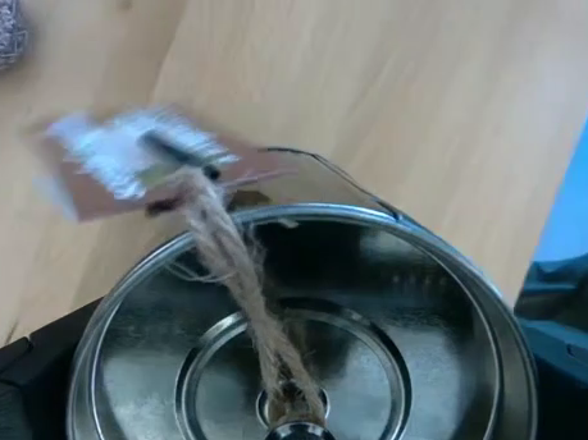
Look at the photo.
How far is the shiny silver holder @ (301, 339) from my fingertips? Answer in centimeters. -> 3.0
